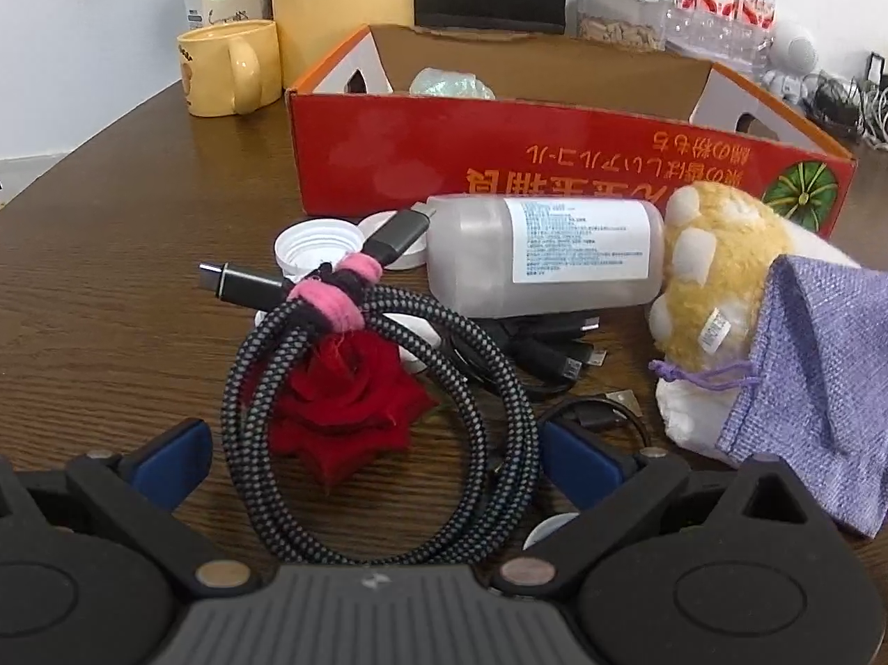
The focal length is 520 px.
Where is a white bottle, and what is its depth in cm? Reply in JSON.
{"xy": [499, 254], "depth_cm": 16.7}
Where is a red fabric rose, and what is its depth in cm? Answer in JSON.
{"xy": [347, 405], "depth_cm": 14.4}
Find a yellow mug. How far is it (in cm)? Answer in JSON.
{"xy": [228, 63], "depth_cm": 40.4}
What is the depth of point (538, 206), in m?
0.170
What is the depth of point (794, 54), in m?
0.477
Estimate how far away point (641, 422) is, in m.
0.158
